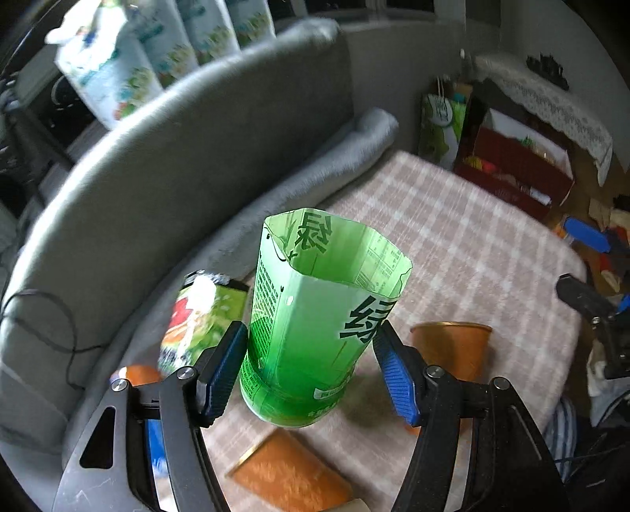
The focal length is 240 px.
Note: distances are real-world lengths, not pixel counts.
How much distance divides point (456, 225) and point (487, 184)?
424 mm

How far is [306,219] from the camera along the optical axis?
0.119 m

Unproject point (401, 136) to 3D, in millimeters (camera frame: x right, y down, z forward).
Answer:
(217, -298, 495)

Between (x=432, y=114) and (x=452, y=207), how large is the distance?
0.379 m

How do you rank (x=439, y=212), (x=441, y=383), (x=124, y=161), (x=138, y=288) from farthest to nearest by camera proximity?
(x=439, y=212) → (x=138, y=288) → (x=124, y=161) → (x=441, y=383)

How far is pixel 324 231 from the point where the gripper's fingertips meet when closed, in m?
0.051

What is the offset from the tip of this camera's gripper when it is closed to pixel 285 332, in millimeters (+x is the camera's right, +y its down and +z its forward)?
(-9, -9, -44)

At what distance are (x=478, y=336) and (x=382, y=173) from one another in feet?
0.810

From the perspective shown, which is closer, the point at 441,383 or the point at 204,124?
the point at 441,383

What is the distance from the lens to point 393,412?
17.4 cm

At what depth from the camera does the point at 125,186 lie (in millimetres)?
159

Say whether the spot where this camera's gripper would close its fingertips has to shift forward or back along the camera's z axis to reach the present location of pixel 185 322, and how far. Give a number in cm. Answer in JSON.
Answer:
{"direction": "forward", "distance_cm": 3.9}

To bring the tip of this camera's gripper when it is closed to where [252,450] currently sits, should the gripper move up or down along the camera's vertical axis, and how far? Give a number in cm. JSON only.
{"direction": "down", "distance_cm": 9.6}

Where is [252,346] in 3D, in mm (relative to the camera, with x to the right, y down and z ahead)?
(-27, 40, 108)

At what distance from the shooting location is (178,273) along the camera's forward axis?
9.48 inches

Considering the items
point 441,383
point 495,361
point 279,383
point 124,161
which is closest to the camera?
point 441,383

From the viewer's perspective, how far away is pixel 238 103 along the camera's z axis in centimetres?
19.6

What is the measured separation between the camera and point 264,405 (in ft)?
0.354

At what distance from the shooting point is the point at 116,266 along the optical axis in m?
0.185

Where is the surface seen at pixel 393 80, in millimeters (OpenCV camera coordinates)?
(158, -346, 347)

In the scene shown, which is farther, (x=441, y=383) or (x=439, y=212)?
(x=439, y=212)

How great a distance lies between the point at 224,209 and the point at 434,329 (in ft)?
0.791

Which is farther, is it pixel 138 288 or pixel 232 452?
pixel 138 288

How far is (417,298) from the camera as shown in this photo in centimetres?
22.2

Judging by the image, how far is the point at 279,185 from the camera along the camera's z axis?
26.5 centimetres

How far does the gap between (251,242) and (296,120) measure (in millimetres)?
160

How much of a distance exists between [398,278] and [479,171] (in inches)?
24.37
